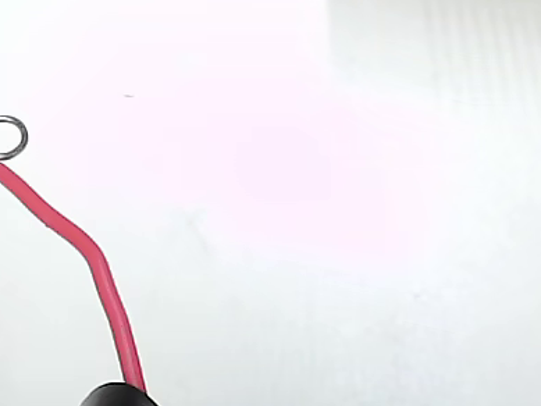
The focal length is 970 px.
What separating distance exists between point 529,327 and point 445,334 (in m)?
0.024

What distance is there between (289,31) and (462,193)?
7.4cm

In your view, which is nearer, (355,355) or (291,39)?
(355,355)

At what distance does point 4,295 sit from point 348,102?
0.114 m

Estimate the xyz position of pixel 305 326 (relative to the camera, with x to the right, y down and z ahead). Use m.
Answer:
(0.009, 0.032, 0.252)

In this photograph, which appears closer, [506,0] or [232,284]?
[232,284]

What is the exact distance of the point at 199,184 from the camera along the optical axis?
0.883 ft

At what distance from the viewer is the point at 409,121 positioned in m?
0.282

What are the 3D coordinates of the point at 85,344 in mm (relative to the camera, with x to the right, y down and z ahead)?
(-48, 37, 247)

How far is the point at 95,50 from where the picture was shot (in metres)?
0.288

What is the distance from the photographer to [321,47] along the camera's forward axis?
0.959 feet

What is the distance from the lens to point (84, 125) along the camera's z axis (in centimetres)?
27.6

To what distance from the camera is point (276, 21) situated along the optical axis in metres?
0.296

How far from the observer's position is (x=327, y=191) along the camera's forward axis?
0.270 metres

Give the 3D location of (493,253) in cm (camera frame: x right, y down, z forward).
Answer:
(6.3, 1.4, 26.3)

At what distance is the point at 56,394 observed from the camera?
0.240 meters

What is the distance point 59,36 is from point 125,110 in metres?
0.036

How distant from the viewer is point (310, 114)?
0.281m

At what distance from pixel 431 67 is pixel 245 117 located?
6.1 centimetres

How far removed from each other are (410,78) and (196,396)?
0.384 ft

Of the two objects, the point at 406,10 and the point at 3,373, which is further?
the point at 406,10
